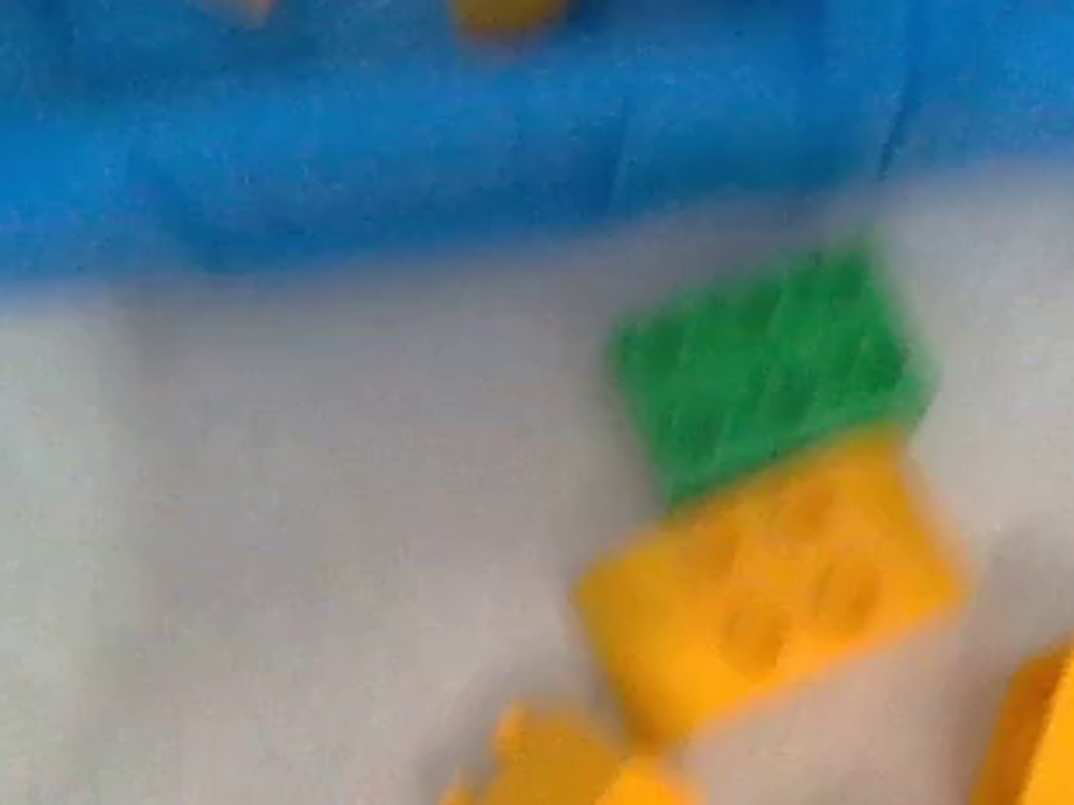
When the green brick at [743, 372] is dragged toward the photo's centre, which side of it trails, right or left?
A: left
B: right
B
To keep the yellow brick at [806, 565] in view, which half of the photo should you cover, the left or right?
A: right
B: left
B
